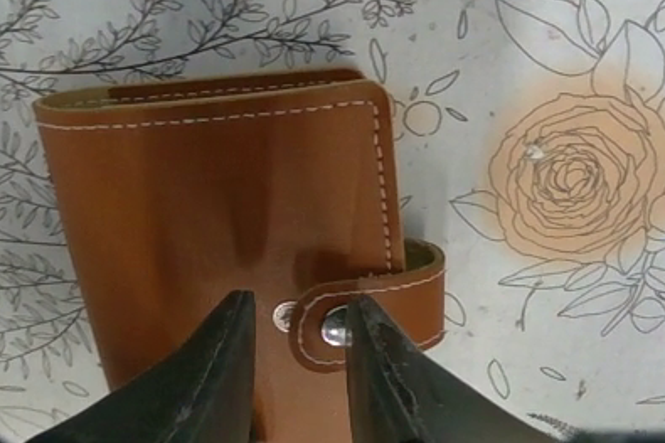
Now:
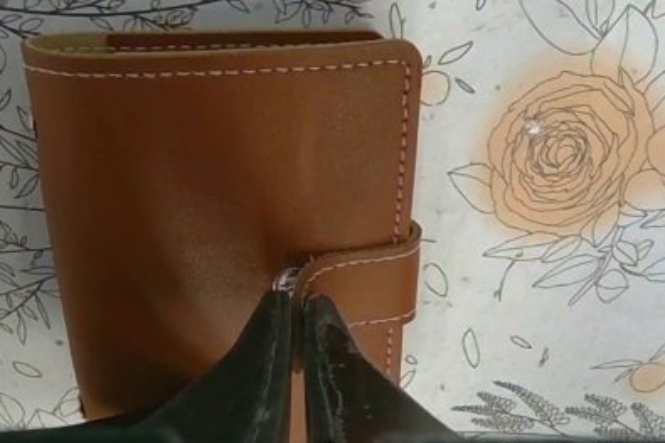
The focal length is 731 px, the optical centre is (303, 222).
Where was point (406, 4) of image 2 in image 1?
[386, 38]
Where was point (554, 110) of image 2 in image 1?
[557, 134]
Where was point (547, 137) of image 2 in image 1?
[553, 161]
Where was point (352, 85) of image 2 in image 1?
[317, 123]
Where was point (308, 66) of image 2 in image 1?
[271, 108]
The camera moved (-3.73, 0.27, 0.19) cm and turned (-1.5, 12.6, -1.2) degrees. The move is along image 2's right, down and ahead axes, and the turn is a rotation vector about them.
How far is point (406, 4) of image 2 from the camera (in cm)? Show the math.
Same point in image 1: (386, 38)
Lens distortion: small
Corrected for the turn = (386, 38) rotated by (1.5, -12.6, 1.2) degrees = (229, 18)
Shift in x = 229 - 406 = -177 px
Pixels from centre = 229 - 303 = -74 px
Depth = (focal length * move right - pixels from centre * move ahead) / shift = (731 * (-3.73) - (-74) * 0.19) / (-177) = (-2726.63 - (-14.06)) / (-177) = -2712.57 / (-177) = 15.3 cm
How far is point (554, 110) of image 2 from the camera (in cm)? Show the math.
Same point in image 1: (557, 134)
Lens distortion: small
Corrected for the turn = (557, 134) rotated by (1.5, -12.6, 1.2) degrees = (389, 123)
Shift in x = 389 - 554 = -165 px
Pixels from centre = 389 - 303 = 86 px
Depth = (focal length * move right - pixels from centre * move ahead) / shift = (731 * (-3.73) - 86 * 0.19) / (-165) = (-2726.63 - 16.34) / (-165) = -2742.97 / (-165) = 16.6 cm
